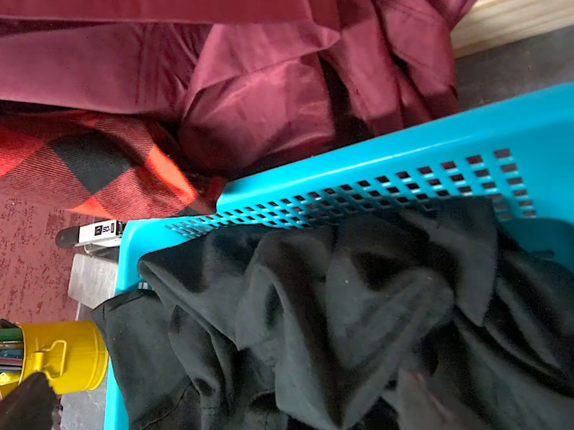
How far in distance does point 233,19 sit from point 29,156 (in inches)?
4.37

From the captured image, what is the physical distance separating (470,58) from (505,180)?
12.3cm

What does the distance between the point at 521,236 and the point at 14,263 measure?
0.688m

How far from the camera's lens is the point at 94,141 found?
0.174 metres

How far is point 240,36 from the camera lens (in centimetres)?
19.7

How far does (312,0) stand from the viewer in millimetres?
170

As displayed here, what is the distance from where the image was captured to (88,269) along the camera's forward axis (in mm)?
499

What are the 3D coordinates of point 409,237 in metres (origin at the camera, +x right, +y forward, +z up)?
(0.064, 0.216, -0.010)

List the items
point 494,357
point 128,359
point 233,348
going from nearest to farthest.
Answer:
1. point 494,357
2. point 233,348
3. point 128,359

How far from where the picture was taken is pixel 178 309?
0.886ft

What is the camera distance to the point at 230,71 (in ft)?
0.660

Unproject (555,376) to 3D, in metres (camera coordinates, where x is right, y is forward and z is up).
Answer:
(0.106, 0.174, -0.061)

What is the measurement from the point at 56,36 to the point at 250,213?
0.504 feet

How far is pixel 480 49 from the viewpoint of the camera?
27.0 cm

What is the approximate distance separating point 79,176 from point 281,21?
12.1cm

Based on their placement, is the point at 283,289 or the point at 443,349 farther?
the point at 443,349

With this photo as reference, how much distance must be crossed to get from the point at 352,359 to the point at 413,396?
0.307 ft

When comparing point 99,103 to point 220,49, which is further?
point 220,49

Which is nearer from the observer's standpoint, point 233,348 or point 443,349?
point 443,349

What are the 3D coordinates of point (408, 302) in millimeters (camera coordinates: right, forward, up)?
(55, 187, -38)

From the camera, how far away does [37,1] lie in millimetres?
104

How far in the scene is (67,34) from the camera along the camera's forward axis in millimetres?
147

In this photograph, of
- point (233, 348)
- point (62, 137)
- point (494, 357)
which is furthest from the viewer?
point (233, 348)
